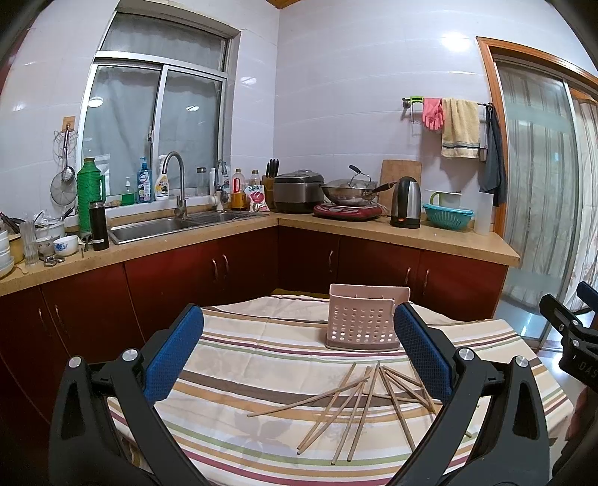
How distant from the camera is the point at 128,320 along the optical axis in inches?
24.33

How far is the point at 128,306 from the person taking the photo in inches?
24.33

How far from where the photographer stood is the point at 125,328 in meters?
0.606

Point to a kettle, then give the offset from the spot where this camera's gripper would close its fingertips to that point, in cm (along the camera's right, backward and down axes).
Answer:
(406, 202), offset (47.0, -80.2, -20.7)

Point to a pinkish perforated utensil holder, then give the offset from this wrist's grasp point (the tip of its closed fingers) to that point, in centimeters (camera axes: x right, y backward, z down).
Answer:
(363, 322), offset (13.7, -33.3, 13.9)

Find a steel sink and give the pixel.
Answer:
(157, 226)

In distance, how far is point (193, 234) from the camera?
803 mm

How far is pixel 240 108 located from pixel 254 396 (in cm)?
177.2

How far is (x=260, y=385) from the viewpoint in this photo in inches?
15.07

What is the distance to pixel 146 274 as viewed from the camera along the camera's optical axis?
0.665 metres

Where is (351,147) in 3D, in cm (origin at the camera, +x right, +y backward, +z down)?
(35.2, -145.6, -64.4)

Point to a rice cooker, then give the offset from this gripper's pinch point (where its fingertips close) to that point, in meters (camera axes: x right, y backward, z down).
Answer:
[298, 186], offset (-0.006, -1.127, -0.341)

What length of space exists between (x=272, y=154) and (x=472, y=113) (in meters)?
1.565

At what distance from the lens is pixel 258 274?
113.5 cm

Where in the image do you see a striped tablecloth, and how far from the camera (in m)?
[262, 348], 0.496 m

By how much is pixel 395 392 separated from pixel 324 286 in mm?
762

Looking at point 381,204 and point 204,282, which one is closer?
point 204,282

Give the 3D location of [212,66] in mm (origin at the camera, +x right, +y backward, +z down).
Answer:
(-712, -1382, -1432)

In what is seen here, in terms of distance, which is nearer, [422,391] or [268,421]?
[268,421]

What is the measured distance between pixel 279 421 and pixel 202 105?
1.904m

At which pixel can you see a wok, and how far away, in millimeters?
[350,193], 1143 millimeters

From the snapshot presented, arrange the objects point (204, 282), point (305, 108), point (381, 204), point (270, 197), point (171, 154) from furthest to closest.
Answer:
point (305, 108) → point (270, 197) → point (381, 204) → point (171, 154) → point (204, 282)

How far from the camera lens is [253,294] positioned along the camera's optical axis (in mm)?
1116
